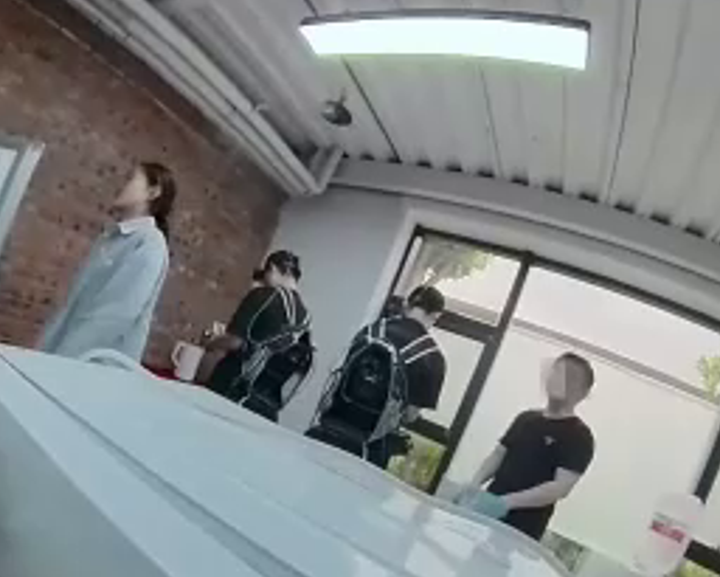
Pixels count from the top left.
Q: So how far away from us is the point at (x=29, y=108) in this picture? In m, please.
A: 1.99 m
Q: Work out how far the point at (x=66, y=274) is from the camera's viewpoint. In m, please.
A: 2.34 m
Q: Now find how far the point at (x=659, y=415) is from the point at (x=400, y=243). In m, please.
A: 2.30 m
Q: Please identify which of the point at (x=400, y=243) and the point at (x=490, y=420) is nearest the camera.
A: The point at (x=490, y=420)
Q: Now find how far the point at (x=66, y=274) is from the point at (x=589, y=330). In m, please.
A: 3.52 m
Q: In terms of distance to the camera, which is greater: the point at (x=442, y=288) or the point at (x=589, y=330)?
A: The point at (x=442, y=288)
